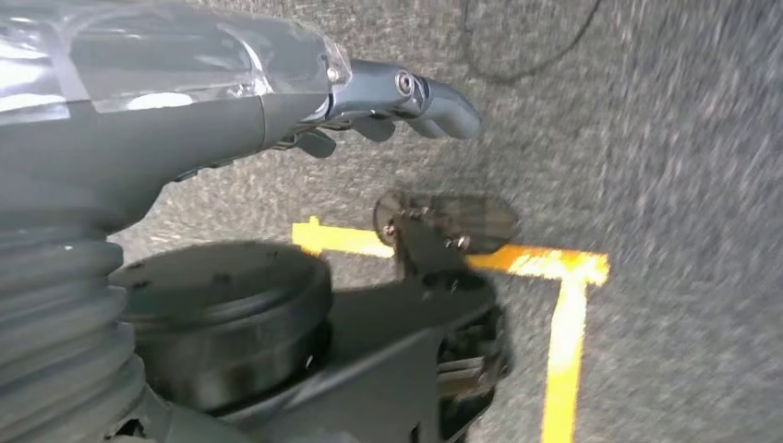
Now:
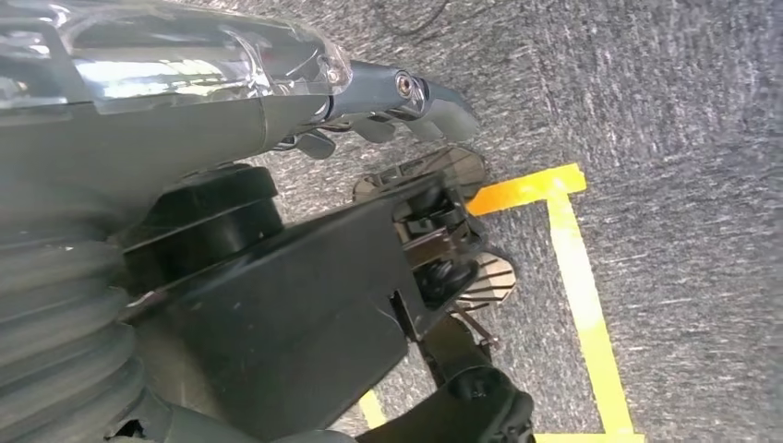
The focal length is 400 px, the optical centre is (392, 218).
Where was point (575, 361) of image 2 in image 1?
[533, 429]
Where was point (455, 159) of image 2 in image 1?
[489, 209]
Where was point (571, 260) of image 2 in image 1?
[565, 341]
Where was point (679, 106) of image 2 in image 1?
[728, 240]
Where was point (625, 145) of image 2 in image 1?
[660, 256]
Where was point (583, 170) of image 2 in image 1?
[610, 263]
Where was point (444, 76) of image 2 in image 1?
[507, 124]
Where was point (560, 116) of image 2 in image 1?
[609, 206]
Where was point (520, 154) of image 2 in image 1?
[555, 227]
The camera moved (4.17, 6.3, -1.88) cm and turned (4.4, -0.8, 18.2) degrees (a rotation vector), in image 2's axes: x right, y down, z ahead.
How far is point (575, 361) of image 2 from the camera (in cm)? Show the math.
Same point in image 1: (533, 429)
Lens distortion: small
Corrected for the turn = (533, 429) rotated by (-4.4, 0.8, -18.2) degrees = (612, 412)
Disparity in y = 412 - 361 = 51 px
Pixels from centre = 412 - 218 = 194 px
Depth = (focal length · move down - pixels from centre · move ahead) / disparity = (400 · 6.3 - 194 · (-1.88)) / 51 = (2520 - (-364.72)) / 51 = 2884.72 / 51 = 56.6 cm
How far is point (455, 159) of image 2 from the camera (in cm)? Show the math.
Same point in image 1: (489, 209)
Lens distortion: small
Corrected for the turn = (489, 209) rotated by (-4.4, 0.8, -18.2) degrees = (492, 208)
Disparity in y = 208 - 159 = 49 px
Pixels from centre = 208 - 218 = -10 px
Depth = (focal length · move down - pixels from centre · move ahead) / disparity = (400 · 6.3 - (-10) · (-1.88)) / 49 = (2520 - 18.8) / 49 = 2501.2 / 49 = 51.0 cm
